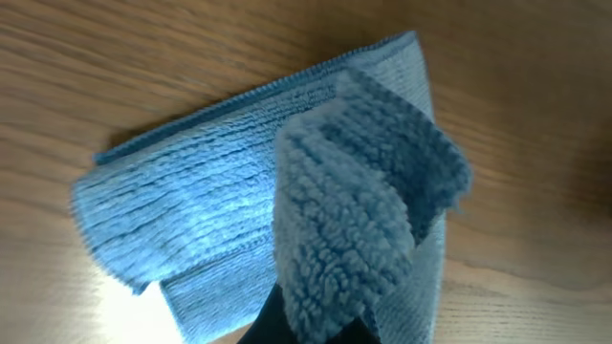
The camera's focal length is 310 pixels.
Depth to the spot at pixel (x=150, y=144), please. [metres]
0.146
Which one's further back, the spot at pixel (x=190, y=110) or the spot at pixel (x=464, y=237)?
spot at pixel (x=464, y=237)
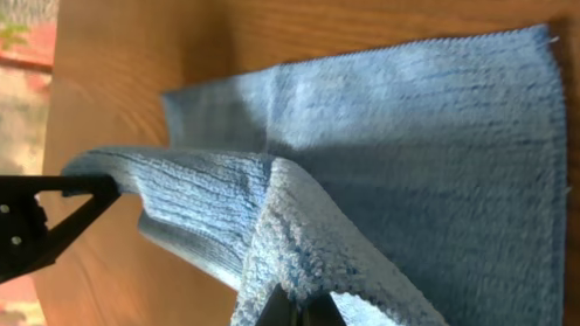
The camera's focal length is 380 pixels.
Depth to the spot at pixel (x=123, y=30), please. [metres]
0.452
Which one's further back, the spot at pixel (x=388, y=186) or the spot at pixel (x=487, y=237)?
spot at pixel (x=388, y=186)
